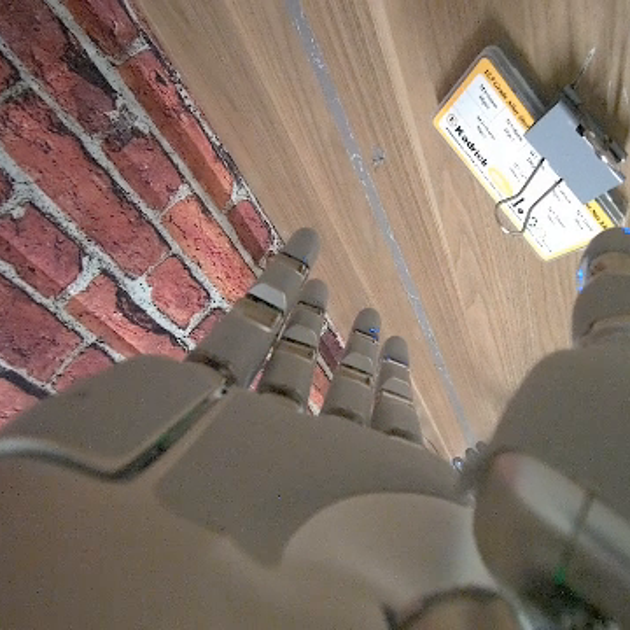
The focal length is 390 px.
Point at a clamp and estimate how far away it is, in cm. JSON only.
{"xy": [574, 144], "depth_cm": 20.4}
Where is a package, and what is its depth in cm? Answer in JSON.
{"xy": [508, 149], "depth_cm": 24.5}
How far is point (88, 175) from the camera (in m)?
0.418
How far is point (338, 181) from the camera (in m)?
0.413
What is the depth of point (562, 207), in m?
0.250
